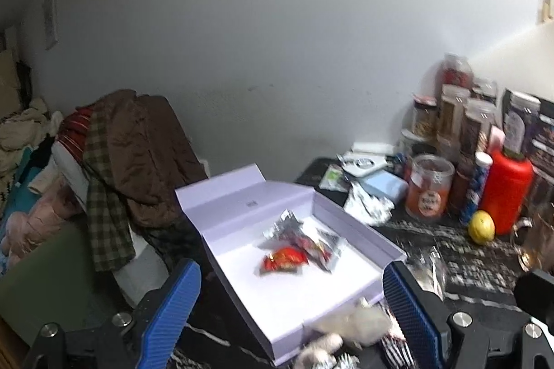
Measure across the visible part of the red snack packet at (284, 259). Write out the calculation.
Physical span: about 6.6 cm
Endpoints: (263, 259), (308, 259)
Apparent span = 308 - 263 = 45 px
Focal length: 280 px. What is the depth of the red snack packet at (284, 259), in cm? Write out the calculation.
Depth = focal length * physical span / apparent span = 280 * 6.6 / 45 = 41.1 cm
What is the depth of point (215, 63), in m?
0.782
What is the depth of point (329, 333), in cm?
26.8
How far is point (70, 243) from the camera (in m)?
0.719
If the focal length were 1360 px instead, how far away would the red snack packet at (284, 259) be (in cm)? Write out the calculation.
Depth = focal length * physical span / apparent span = 1360 * 6.6 / 45 = 199.5 cm
